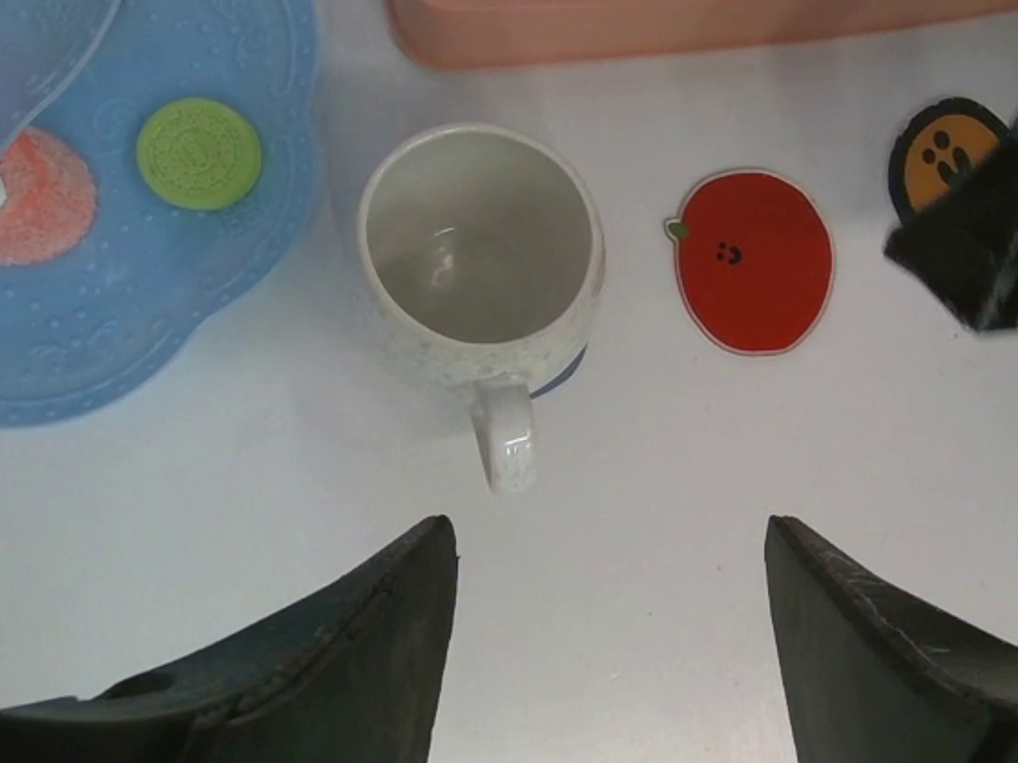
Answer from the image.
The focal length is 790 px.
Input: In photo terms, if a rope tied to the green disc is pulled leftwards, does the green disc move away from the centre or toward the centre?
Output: Away from the centre
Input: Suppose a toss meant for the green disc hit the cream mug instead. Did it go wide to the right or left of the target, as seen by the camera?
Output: Right
